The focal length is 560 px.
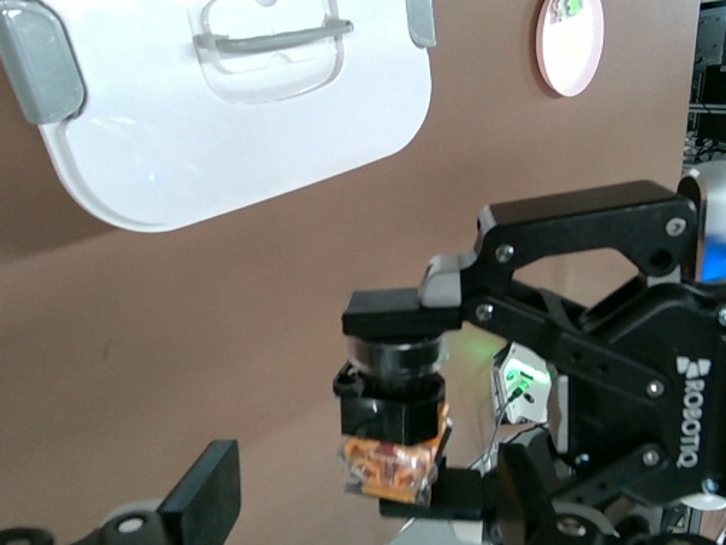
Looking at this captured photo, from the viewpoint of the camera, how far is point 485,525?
0.177m

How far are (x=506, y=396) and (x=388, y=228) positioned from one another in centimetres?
45.1

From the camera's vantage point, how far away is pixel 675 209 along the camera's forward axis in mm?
133

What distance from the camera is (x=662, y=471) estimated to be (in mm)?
158

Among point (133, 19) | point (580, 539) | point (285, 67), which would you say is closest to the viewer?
point (580, 539)

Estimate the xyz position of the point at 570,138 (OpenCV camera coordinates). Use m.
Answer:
(0.370, -0.239, 0.961)

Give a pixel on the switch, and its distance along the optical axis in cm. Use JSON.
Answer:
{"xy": [392, 467], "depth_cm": 17.6}

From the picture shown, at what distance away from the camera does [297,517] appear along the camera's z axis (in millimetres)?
753

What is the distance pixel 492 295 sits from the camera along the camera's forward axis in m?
0.150

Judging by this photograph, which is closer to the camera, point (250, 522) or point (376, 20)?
point (376, 20)

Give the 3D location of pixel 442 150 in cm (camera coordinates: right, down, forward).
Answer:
(11.0, -16.8, 76.1)

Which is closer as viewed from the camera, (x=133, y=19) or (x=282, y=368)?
(x=133, y=19)

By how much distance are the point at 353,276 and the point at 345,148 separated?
27.3cm

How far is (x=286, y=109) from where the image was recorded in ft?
1.375

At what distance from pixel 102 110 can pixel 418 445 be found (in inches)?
11.28

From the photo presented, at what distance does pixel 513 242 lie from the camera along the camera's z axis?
0.144 metres

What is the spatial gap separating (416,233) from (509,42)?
319mm

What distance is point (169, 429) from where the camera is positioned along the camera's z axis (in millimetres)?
602
